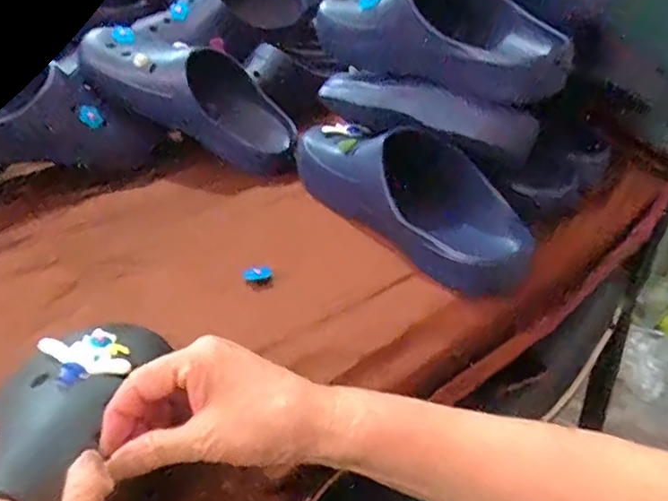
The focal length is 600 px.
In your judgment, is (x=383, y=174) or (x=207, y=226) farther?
(x=207, y=226)

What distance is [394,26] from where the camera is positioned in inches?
22.29

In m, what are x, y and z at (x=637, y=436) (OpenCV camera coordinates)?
(0.601, 0.370, 1.192)

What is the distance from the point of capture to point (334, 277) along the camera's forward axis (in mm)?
777

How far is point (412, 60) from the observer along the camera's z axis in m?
0.573

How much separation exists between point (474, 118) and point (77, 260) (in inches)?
17.36

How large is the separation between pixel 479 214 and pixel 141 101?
40.4 cm

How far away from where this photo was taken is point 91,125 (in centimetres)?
69.2

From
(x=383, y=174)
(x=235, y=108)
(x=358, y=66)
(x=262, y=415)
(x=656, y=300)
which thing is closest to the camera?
(x=262, y=415)

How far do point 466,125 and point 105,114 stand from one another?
420 mm

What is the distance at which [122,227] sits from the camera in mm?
672

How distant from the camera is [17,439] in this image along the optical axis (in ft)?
1.066

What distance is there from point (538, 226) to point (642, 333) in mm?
858

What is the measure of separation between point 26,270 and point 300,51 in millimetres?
567

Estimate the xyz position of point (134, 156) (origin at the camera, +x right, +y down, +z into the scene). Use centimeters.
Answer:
(-24.0, -11.3, 71.0)

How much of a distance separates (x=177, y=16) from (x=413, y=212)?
0.499 meters

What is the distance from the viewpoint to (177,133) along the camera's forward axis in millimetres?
708

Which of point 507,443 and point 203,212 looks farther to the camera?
point 203,212

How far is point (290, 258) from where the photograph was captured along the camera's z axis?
76.3 centimetres

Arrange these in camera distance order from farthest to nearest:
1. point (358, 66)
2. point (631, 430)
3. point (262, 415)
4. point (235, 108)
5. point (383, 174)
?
point (631, 430), point (235, 108), point (358, 66), point (383, 174), point (262, 415)

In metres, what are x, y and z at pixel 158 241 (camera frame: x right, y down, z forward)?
(-0.206, -0.011, 0.696)

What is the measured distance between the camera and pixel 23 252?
624mm

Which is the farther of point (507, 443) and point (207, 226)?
point (207, 226)
